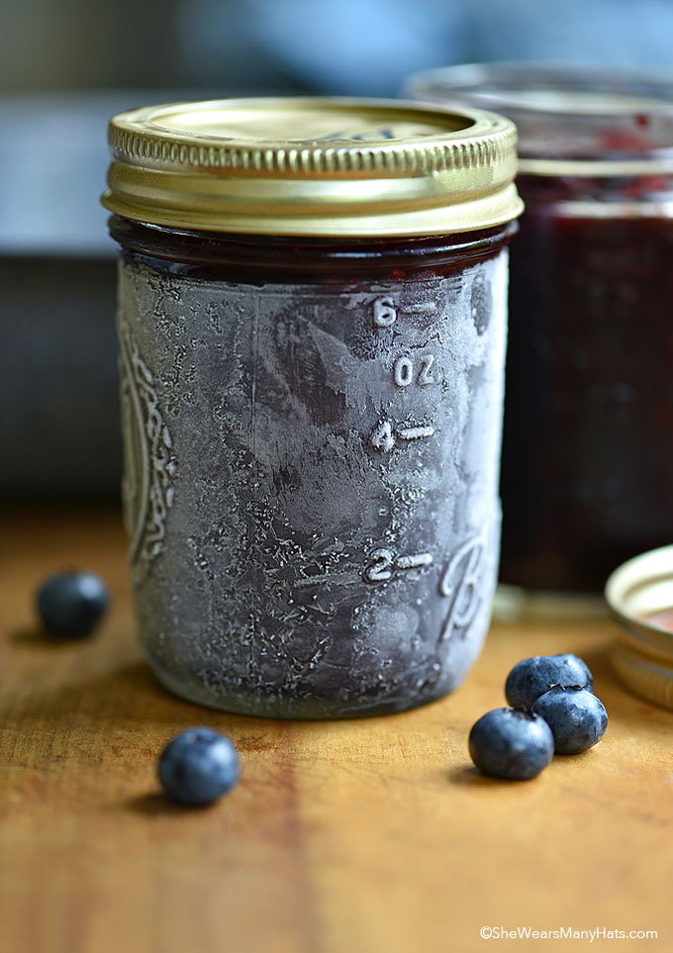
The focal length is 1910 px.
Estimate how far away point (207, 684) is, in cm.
35.8
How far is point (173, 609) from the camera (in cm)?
35.7
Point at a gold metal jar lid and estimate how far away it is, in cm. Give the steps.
Pixel: (313, 166)
Endpoints: (111, 163), (515, 172)
Apparent size = sqrt((515 - 111)**2 + (172 - 163)**2) = 404 px
True size ~ 6.9 cm
Distance from the camera = focal length * true size / apparent size = 1910 * 6.9 / 404 = 32.6 cm
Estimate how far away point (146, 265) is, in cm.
34.1
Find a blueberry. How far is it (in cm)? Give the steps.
Pixel: (544, 678)
Endpoints: (505, 689), (586, 666)
Apparent size = sqrt((586 - 505)**2 + (689 - 666)**2) = 84 px
True size ~ 1.6 cm
Distance from the camera = focal length * true size / apparent size = 1910 * 1.6 / 84 = 36.4 cm
